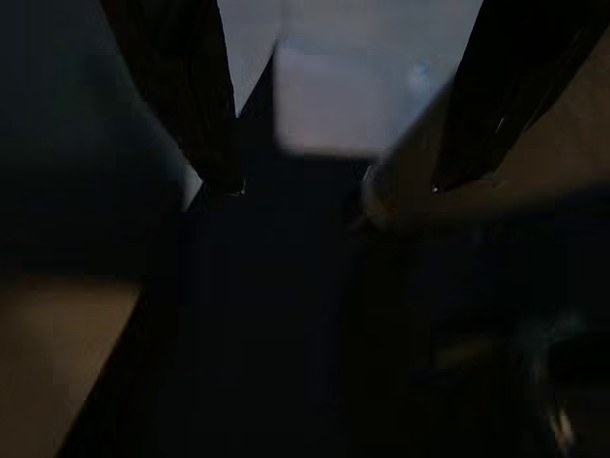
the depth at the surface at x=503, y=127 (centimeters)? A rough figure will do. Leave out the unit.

8

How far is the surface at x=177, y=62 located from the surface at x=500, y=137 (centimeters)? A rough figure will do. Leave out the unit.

7

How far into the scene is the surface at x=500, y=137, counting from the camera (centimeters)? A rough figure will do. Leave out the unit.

8

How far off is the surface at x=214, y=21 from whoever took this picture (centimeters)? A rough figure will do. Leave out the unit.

7

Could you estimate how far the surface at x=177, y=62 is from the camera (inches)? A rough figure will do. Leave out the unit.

3

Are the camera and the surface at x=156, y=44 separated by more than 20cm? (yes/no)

No.

